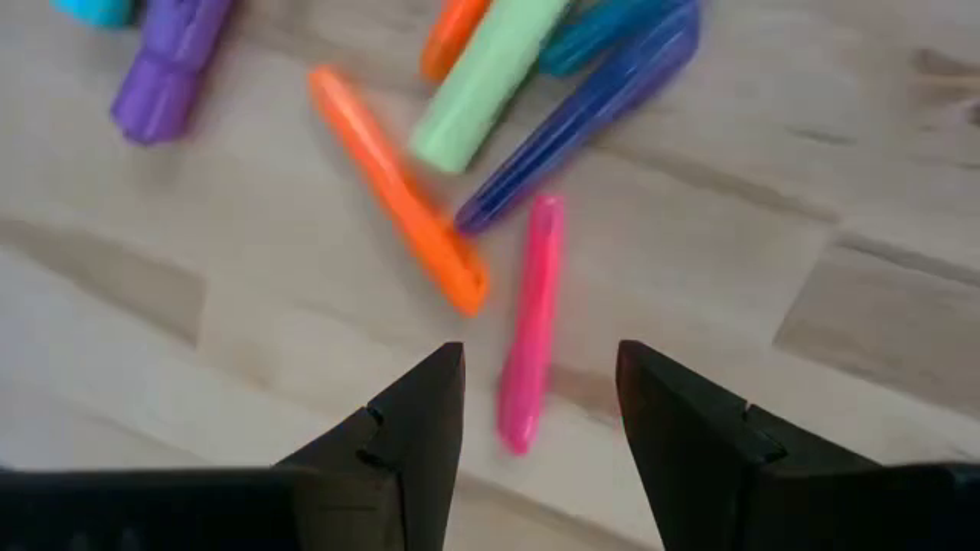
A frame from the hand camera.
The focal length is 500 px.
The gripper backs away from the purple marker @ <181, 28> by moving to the right.
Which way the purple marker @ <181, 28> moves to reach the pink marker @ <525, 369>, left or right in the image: right.
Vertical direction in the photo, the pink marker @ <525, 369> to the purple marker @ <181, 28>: up.
